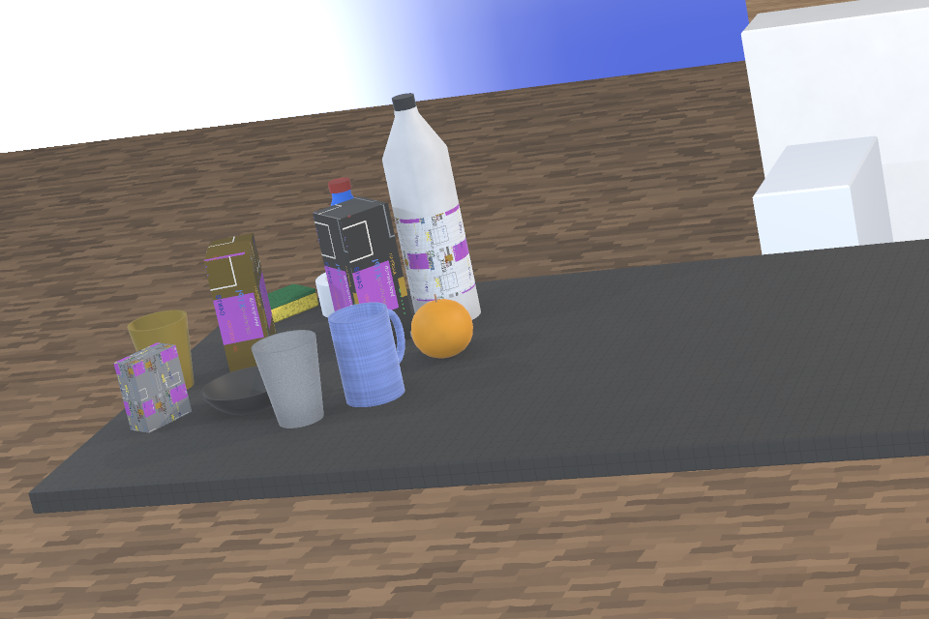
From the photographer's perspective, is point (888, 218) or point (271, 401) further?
point (888, 218)

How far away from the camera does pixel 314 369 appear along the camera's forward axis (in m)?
3.001

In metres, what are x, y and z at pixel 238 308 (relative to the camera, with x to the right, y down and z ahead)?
(-0.298, -0.002, 3.242)

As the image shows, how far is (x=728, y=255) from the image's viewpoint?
18.792 ft

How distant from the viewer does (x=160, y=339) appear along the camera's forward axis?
3.206 metres

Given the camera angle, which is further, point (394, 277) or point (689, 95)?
point (689, 95)

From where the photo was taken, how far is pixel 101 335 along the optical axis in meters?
6.135

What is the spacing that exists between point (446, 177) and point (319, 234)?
0.184 metres

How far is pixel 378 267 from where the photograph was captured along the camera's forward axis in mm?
3222

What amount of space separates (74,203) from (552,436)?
196.78 inches

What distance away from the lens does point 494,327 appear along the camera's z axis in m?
3.239

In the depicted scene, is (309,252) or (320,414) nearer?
(320,414)

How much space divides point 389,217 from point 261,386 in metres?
0.280

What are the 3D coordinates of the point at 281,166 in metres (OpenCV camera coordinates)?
(-0.562, -0.437, 7.529)

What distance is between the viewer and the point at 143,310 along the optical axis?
6.272m

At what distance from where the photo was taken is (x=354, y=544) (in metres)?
4.481

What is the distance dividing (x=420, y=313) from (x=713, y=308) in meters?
0.374
